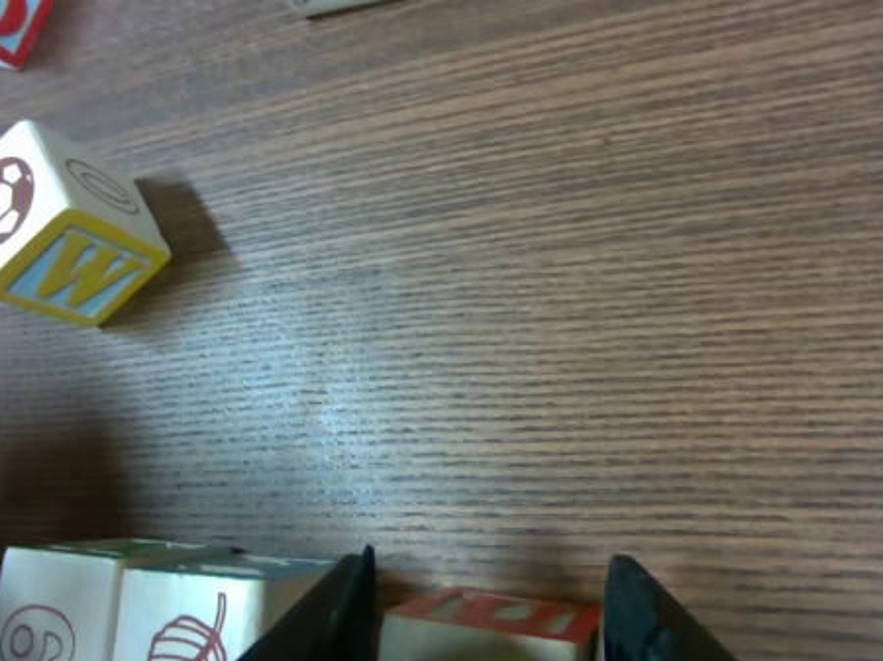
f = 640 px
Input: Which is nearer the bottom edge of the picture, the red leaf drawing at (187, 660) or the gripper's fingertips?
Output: the red leaf drawing at (187, 660)
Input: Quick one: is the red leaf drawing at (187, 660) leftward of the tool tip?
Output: yep
